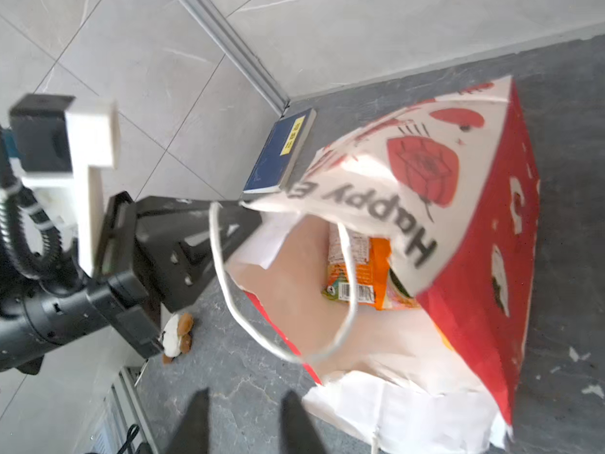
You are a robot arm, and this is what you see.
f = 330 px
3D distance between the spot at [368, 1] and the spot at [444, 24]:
118mm
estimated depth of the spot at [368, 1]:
530mm
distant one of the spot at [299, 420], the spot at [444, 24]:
the spot at [444, 24]
